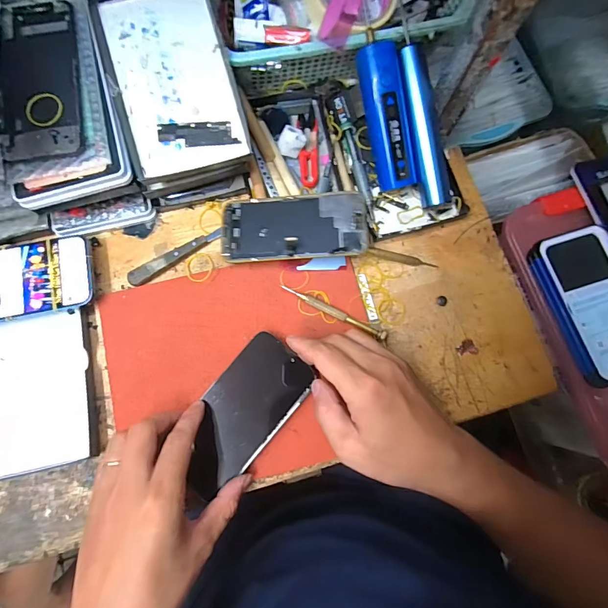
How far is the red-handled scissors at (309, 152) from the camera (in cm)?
39.9
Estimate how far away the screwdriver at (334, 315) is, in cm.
36.2
